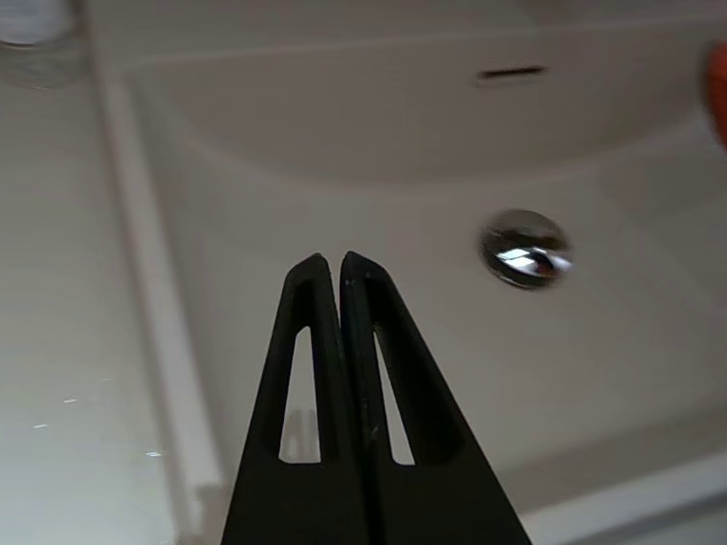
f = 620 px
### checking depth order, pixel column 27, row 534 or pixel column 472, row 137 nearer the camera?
pixel column 27, row 534

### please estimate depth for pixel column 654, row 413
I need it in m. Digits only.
0.428

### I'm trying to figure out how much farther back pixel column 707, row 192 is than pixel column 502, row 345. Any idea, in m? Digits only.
0.128

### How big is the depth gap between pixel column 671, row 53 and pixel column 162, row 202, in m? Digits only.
0.238

